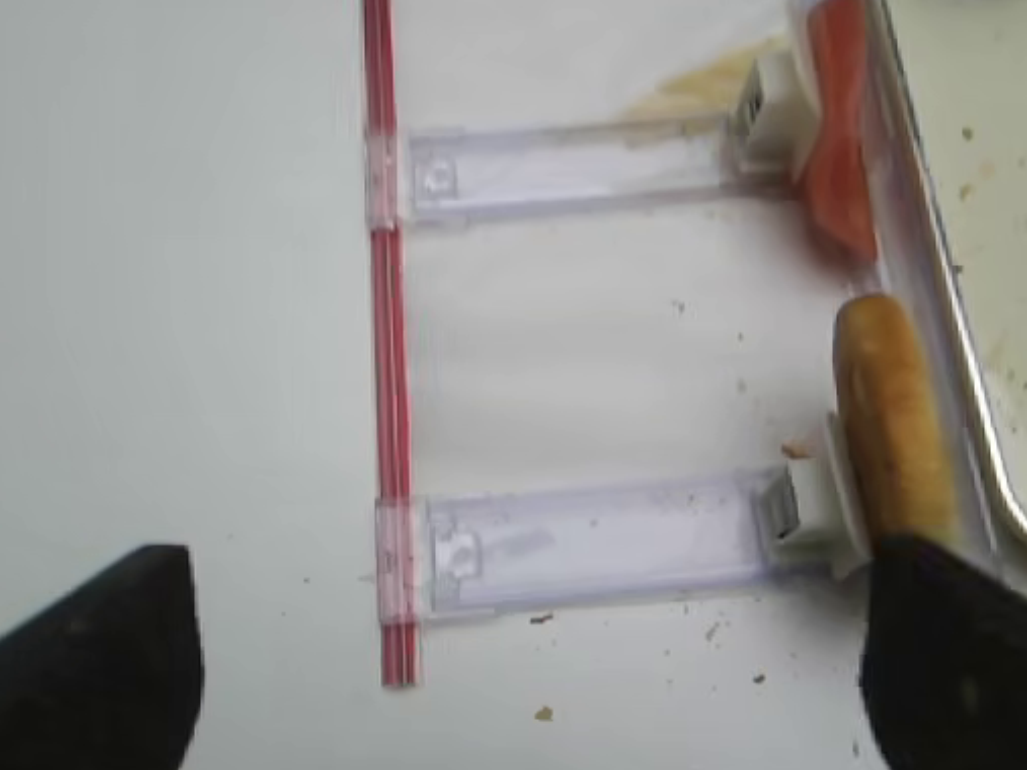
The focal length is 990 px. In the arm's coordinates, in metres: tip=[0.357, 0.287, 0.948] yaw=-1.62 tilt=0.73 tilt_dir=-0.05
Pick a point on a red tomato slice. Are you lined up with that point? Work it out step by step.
Red tomato slice: pixel (833, 183)
Spot straight below the gripper: (524, 697)
Gap right in the picture ≈ 0.100 m
Gap up in the picture ≈ 0.156 m
Picture right, in the arm's axes = (cos(yaw), sin(yaw)) = (cos(-1.62), sin(-1.62)) = (-0.049, -0.999)
Picture up, in the arm's axes = (-sin(yaw), cos(yaw)) = (0.999, -0.049)
Move = gap right × picture right + gap up × picture up = 0.100 × (-0.049, -0.999) + 0.156 × (0.999, -0.049) = (0.151, -0.108) m
Goal = tip + move = (0.357, 0.287) + (0.151, -0.108) = (0.508, 0.179) m
Distance to move = √(0.151² + (-0.108)²) = 0.186 m
Lined up (within 0.02 m)? 0.186 ≥ 0.02, so no
